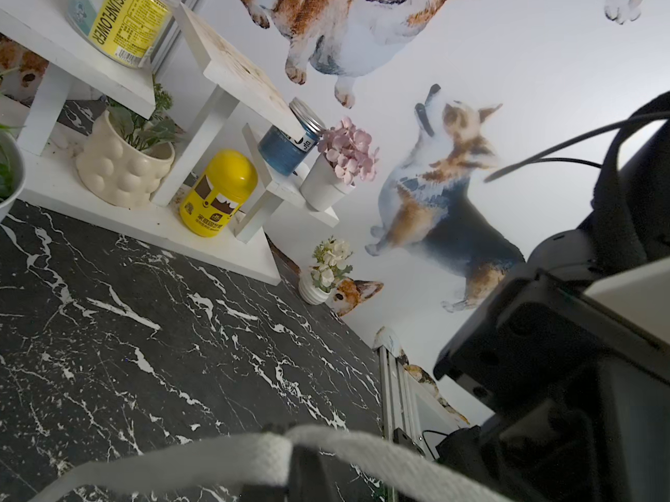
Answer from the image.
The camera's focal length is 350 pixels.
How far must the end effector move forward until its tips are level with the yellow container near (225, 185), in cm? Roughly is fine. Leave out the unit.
41
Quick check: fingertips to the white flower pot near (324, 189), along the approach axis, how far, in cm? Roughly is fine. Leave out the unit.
41
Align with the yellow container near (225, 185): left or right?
left
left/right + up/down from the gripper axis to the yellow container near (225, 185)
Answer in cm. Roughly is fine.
9 left / 6 down
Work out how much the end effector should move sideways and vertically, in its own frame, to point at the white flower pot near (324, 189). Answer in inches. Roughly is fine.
2 right / 3 down
